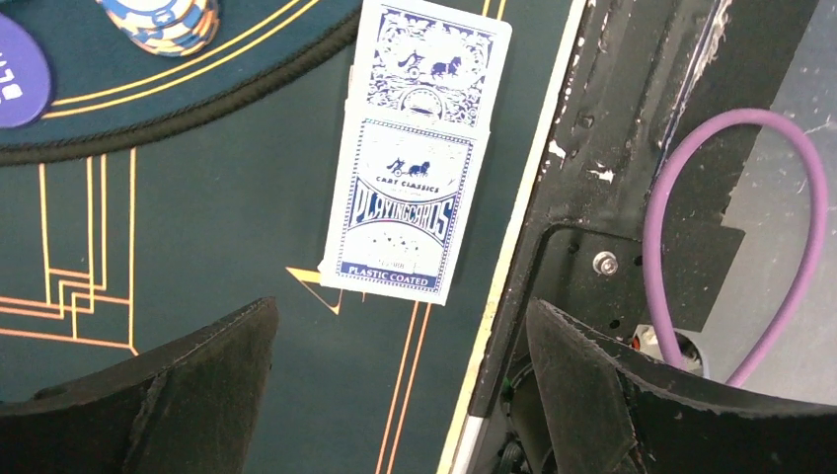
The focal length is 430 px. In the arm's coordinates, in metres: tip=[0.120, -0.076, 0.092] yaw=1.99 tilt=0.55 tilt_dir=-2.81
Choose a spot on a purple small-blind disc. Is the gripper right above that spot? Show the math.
Purple small-blind disc: pixel (25, 68)
Going straight down, the gripper lands at: (400, 252)
Error right in the image ~ -0.157 m
Error up in the image ~ 0.082 m
Image right, in the arm's axes = (cos(yaw), sin(yaw)) = (cos(1.99), sin(1.99)) = (-0.407, 0.913)
Image up, in the arm's axes = (-sin(yaw), cos(yaw)) = (-0.913, -0.407)
Move = error right * image right + error up * image up = -0.157 * (-0.407, 0.913) + 0.082 * (-0.913, -0.407) = (-0.011, -0.177) m
Goal = tip + move = (0.120, -0.076) + (-0.011, -0.177) = (0.109, -0.253) m
Distance to move = sqrt((-0.011)**2 + (-0.177)**2) = 0.177 m
Lined up (within 0.02 m)? 0.177 >= 0.02, so no
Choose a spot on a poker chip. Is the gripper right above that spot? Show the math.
Poker chip: pixel (170, 27)
Going straight down, the gripper lands at: (400, 252)
Error right in the image ~ -0.091 m
Error up in the image ~ 0.098 m
Image right, in the arm's axes = (cos(yaw), sin(yaw)) = (cos(1.99), sin(1.99)) = (-0.407, 0.913)
Image up, in the arm's axes = (-sin(yaw), cos(yaw)) = (-0.913, -0.407)
Move = error right * image right + error up * image up = -0.091 * (-0.407, 0.913) + 0.098 * (-0.913, -0.407) = (-0.052, -0.123) m
Goal = tip + move = (0.120, -0.076) + (-0.052, -0.123) = (0.068, -0.199) m
Distance to move = sqrt((-0.052)**2 + (-0.123)**2) = 0.134 m
Lined up (within 0.02 m)? 0.134 >= 0.02, so no
